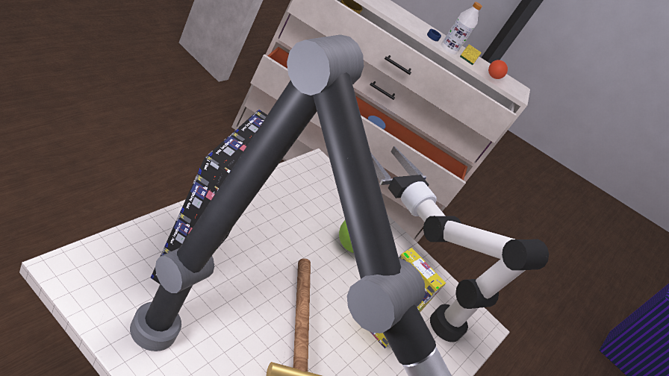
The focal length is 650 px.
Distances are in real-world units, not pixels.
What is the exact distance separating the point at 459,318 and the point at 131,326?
0.636 meters

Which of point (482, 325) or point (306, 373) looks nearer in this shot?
point (306, 373)

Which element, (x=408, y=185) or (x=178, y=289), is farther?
(x=408, y=185)

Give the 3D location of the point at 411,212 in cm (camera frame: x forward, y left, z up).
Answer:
(143.0, -17.0, -5.3)

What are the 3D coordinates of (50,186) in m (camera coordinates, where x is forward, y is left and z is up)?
(2.068, 0.903, 0.004)

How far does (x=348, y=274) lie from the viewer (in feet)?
4.367

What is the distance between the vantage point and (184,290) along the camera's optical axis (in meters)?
0.941

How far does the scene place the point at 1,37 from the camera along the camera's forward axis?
8.092 feet

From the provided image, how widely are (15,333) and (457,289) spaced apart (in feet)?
3.773

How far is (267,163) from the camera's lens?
0.762 m

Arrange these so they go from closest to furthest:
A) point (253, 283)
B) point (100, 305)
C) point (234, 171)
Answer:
1. point (234, 171)
2. point (100, 305)
3. point (253, 283)

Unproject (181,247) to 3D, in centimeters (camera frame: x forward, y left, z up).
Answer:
(90.3, 21.3, -8.2)

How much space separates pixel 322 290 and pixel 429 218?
0.289m

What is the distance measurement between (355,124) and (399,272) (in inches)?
6.19

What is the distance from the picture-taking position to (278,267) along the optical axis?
125.7cm

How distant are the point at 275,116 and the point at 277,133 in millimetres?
21

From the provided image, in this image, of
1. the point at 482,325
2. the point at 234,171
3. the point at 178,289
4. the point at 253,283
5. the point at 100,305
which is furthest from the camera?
the point at 482,325

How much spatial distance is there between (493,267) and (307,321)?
1.193 feet

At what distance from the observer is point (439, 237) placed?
1.360 meters

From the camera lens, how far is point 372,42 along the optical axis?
2.251 meters

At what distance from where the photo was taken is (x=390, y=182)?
1.459 metres

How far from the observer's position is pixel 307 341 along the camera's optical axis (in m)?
1.132

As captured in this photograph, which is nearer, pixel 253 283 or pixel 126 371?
pixel 126 371
